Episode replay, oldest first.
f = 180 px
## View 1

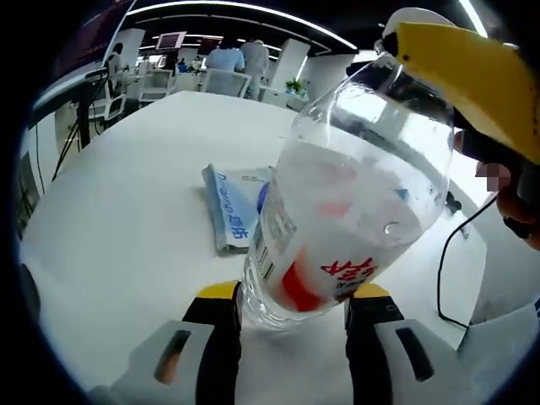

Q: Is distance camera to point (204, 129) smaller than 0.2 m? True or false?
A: False
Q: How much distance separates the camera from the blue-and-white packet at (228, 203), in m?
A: Approx. 0.175 m
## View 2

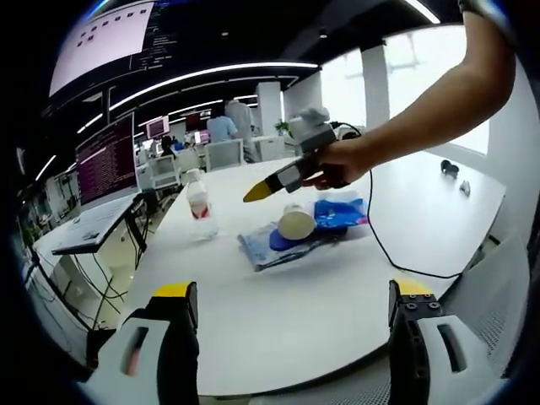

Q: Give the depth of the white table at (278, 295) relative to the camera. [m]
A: Approx. 0.269 m
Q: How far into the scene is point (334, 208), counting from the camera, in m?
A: Approx. 0.407 m
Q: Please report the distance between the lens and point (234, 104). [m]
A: Approx. 2.307 m
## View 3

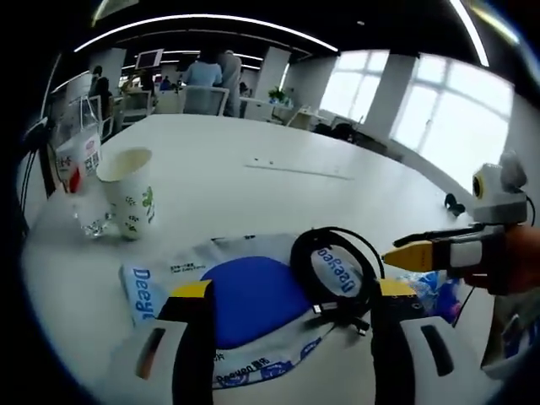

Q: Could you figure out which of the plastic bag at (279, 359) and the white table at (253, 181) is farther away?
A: The white table
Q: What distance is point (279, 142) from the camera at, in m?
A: Approx. 0.575 m
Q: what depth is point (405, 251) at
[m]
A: Approx. 0.132 m
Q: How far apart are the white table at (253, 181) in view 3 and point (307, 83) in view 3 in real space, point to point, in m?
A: Approx. 5.415 m
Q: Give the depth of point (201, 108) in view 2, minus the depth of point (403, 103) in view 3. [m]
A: 3.023 m
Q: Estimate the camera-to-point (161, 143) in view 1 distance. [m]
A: Approx. 0.239 m
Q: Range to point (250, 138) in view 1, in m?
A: Approx. 0.365 m
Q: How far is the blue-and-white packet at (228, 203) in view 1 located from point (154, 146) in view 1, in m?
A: Approx. 0.200 m
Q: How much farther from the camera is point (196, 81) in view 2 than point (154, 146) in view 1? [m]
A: 3.396 m
